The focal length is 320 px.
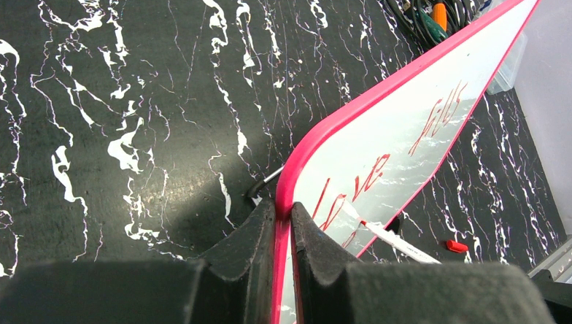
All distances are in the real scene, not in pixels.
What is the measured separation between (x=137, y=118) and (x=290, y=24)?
9.98 inches

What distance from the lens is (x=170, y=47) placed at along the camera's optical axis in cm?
35.6

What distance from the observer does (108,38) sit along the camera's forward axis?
1.069 feet

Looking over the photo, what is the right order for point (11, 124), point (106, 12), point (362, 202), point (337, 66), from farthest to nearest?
point (337, 66), point (106, 12), point (11, 124), point (362, 202)

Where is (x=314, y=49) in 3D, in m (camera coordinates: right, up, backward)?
(0.041, 0.162, -0.460)

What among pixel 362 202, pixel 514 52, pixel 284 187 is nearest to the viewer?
pixel 284 187

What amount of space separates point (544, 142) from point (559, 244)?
0.771 ft

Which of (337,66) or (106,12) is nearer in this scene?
(106,12)

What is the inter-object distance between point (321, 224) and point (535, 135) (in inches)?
31.98

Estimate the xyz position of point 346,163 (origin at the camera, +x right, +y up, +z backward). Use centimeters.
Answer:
(3.2, -0.1, -16.6)

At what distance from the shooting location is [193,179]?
33.5 centimetres

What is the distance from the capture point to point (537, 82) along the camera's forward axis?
2.400 feet

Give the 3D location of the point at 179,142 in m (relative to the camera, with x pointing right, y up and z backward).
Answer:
(-0.114, 0.021, -0.337)

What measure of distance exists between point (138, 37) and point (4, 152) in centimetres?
16.8

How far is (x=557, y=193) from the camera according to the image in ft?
2.419

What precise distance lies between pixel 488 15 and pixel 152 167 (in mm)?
312

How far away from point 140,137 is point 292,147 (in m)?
0.179

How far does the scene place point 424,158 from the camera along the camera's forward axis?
33.7cm

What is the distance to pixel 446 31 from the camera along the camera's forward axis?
0.635m

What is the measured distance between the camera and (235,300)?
0.047 metres

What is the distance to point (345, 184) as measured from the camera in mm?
186

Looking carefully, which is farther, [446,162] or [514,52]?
[514,52]
